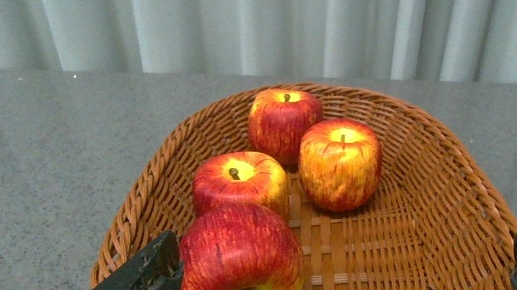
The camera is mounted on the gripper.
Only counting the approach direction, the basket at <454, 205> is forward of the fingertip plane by 14.7 cm.
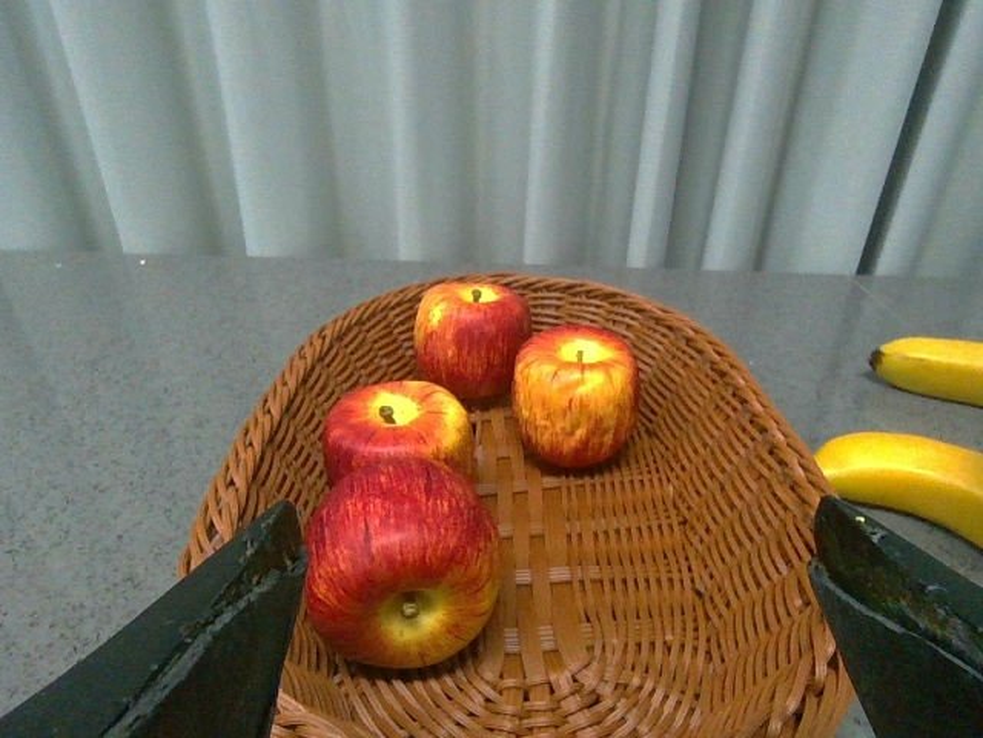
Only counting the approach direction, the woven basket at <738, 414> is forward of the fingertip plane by 16.9 cm.
